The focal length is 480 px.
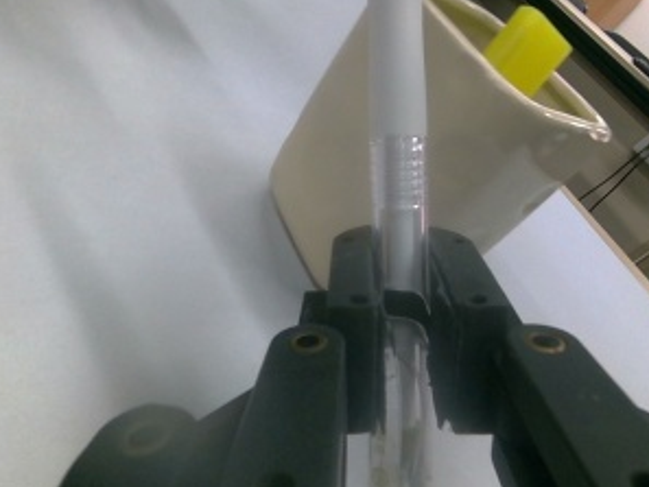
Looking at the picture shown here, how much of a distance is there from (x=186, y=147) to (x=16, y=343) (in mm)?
109

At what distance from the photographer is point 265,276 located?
0.19 meters

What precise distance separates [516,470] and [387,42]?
7.8 cm

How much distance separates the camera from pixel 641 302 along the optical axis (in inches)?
14.49

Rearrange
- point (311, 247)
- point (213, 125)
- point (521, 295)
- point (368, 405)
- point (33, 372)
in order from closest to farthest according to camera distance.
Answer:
point (368, 405)
point (33, 372)
point (311, 247)
point (213, 125)
point (521, 295)

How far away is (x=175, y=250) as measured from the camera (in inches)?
6.88

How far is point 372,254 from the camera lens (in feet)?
0.30

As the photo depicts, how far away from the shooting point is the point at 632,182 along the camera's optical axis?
50.67 inches

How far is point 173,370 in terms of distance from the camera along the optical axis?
0.480ft

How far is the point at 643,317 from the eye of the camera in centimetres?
35.3

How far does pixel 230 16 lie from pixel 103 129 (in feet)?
0.53

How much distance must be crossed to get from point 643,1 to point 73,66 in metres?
3.93

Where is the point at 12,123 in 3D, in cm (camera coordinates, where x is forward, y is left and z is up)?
(17.5, 11.0, 4.3)

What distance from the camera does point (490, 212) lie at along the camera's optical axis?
0.16 metres

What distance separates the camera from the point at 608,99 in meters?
1.29

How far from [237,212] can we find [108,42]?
0.363 ft

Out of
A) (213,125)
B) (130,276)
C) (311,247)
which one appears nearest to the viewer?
(130,276)

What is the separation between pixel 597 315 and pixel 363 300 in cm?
29.9

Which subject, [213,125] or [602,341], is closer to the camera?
[213,125]

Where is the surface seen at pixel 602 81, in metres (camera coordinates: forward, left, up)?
(1.296, -0.796, 0.464)

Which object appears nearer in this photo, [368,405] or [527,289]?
[368,405]

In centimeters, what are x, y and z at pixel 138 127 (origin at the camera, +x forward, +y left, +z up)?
(20.5, 7.8, 4.9)

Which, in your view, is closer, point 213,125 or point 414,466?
point 414,466
